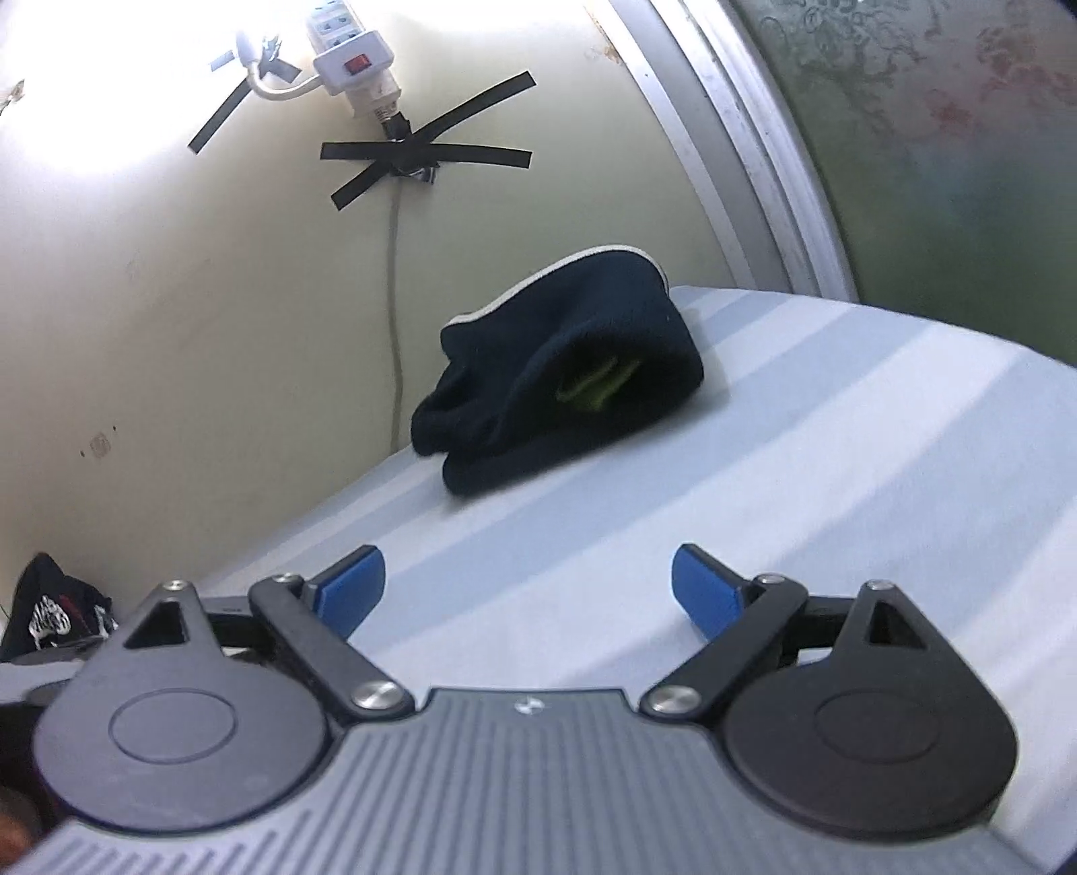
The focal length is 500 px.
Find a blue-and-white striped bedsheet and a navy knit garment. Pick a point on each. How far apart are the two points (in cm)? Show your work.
Blue-and-white striped bedsheet: at (847, 445), depth ≈ 17.4 cm
Navy knit garment: at (585, 353), depth ≈ 24.7 cm
Gap in the image plane ≈ 11.3 cm
Depth gap = 24.7 - 17.4 = 7.3 cm
Distance = √(gap in the image plane² + depth gap²) = √(11.3² + 7.3²) = 13.5 cm
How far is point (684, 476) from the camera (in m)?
0.216
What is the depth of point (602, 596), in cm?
18.0
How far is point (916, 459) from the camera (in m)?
0.144
